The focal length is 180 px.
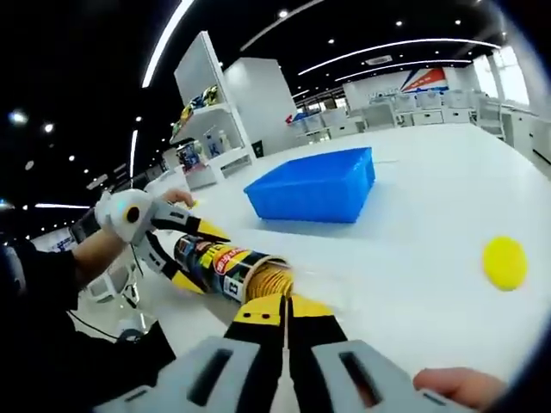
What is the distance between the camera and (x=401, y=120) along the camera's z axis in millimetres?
1757

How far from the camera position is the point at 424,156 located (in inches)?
14.27

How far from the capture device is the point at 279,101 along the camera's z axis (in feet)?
10.027

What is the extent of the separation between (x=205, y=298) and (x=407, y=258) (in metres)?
0.266

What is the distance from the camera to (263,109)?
2.731 metres

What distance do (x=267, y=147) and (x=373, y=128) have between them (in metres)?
1.689

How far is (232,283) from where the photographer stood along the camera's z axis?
5.71 inches

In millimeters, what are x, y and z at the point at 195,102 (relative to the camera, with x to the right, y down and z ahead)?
(-646, -762, 1047)

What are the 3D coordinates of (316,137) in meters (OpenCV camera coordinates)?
(0.498, -1.094, 2.658)

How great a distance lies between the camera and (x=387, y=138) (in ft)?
2.161

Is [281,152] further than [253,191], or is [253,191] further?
[281,152]

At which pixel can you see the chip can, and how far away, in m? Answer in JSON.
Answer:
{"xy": [225, 262], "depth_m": 0.165}

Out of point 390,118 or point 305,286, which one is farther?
point 390,118

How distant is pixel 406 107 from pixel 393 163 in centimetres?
201.7

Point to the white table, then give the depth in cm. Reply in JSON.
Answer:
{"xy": [430, 224], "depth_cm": 18.0}

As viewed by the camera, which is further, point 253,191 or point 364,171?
point 253,191

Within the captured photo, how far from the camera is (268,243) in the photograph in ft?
0.977

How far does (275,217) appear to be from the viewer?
356mm

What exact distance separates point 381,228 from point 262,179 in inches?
10.71
